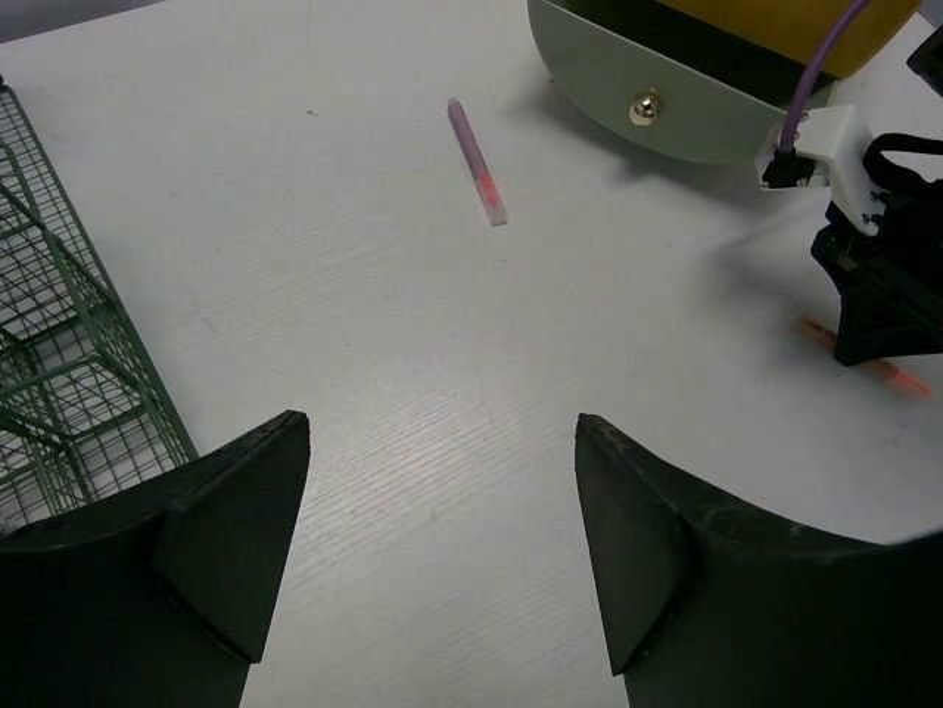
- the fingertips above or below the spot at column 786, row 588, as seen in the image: above
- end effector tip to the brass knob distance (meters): 0.348
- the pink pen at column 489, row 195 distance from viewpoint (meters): 0.441
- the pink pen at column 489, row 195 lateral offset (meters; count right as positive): +0.026
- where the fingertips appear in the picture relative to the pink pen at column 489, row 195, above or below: below
